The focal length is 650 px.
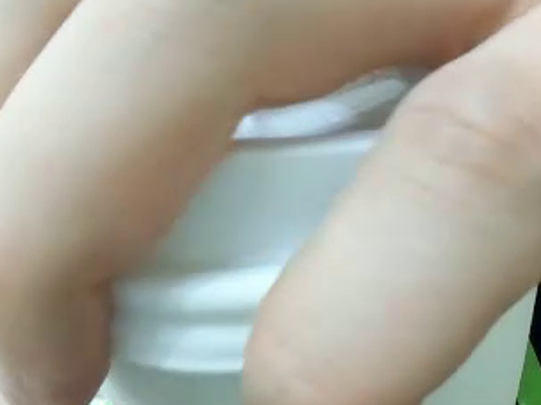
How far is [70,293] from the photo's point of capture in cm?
7.0

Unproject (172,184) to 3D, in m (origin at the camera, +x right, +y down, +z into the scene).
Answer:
(-0.010, -0.002, 0.068)

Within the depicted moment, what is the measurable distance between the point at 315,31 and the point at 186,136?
1.7cm

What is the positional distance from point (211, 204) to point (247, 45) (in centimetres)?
1.8

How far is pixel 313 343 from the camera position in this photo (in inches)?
2.38

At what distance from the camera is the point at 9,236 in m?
0.066

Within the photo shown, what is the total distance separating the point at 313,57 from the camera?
67 millimetres

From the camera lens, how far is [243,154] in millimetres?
71

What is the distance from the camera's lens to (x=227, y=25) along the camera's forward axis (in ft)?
0.205

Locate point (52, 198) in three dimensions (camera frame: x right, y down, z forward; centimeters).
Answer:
(-2.3, 0.0, 6.5)

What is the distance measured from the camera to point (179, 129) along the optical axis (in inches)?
2.56

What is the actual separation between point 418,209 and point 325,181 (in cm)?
1.5

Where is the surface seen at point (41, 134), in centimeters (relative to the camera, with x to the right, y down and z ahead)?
(-2.4, -0.7, 6.5)

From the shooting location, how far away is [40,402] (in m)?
0.078

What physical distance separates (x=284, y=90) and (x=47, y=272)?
3.2 cm

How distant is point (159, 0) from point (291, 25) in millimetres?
14

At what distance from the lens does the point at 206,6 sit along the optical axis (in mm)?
62
